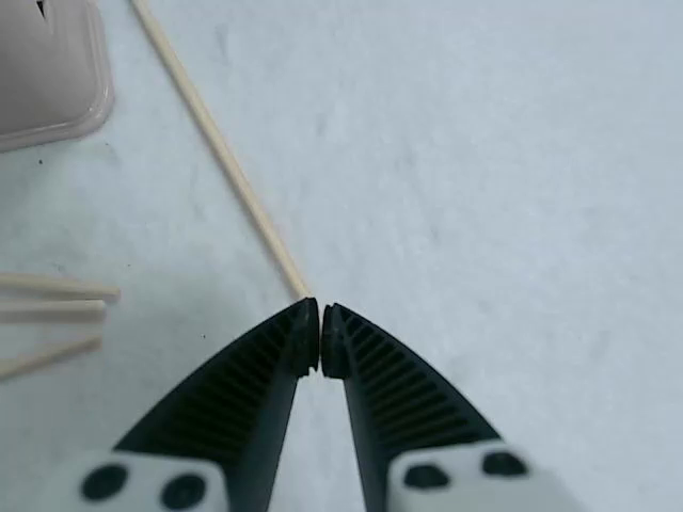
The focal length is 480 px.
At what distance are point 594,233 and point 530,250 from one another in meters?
0.028

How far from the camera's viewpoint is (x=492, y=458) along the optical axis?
76 millimetres

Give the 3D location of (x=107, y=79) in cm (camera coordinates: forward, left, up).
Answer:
(21.0, 9.8, 7.3)

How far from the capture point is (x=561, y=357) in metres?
0.192

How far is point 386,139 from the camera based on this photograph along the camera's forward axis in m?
0.210

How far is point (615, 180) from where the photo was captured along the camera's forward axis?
206 millimetres

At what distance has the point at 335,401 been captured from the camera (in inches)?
7.44

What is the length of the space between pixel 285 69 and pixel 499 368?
156 millimetres

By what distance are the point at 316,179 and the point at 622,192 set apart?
129mm

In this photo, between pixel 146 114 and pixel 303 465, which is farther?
pixel 146 114

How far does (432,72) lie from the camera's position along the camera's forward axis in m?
0.216

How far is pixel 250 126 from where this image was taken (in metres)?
0.211

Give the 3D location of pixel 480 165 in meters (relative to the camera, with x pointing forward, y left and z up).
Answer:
(0.208, -0.062, 0.036)

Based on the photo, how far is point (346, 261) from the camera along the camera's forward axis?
0.199 m

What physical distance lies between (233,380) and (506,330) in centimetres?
13.0

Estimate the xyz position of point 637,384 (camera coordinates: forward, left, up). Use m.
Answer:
(0.190, -0.118, -0.053)

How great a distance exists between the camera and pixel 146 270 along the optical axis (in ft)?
0.651

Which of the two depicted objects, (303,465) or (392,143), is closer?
(303,465)

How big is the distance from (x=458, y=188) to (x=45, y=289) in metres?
0.175

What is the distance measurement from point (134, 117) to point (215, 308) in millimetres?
91
